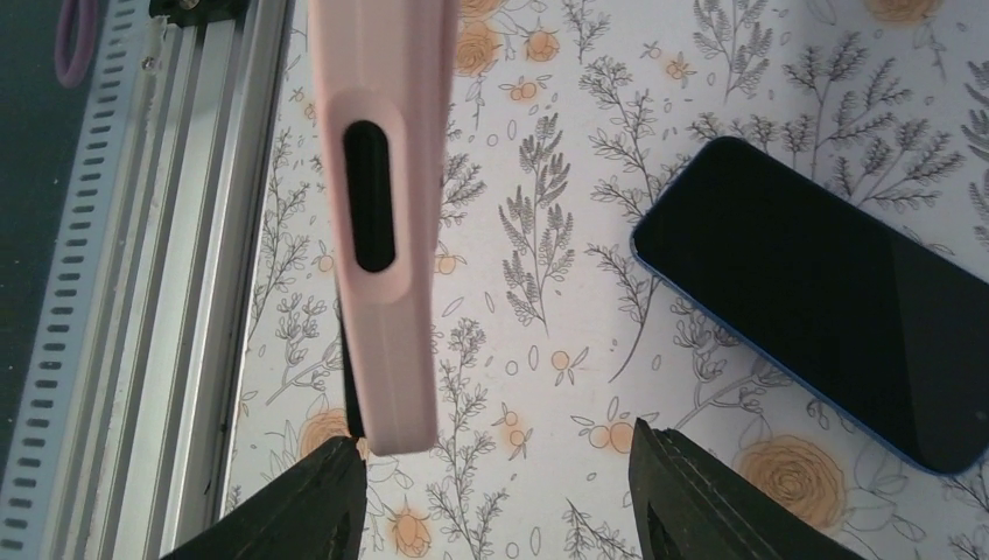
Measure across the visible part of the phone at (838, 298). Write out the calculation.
Real size ≈ 7.1 cm
Endpoints: (787, 371), (890, 227)
Apparent size = √((890 − 787)² + (371 − 227)²) = 177 px
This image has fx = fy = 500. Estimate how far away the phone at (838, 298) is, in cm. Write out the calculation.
Depth = focal length × real size ÷ apparent size = 500 × 7.1 ÷ 177 = 20.1 cm
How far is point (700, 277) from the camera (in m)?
0.21
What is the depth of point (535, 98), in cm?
25.9
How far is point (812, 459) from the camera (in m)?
0.20
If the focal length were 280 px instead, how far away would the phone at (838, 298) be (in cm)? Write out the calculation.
Depth = focal length × real size ÷ apparent size = 280 × 7.1 ÷ 177 = 11.2 cm
